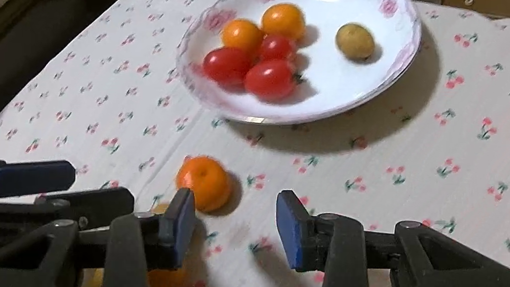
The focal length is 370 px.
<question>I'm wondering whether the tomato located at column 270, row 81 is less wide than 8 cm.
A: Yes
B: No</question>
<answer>A</answer>
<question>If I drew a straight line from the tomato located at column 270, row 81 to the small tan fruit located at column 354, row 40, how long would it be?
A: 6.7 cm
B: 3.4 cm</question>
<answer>A</answer>
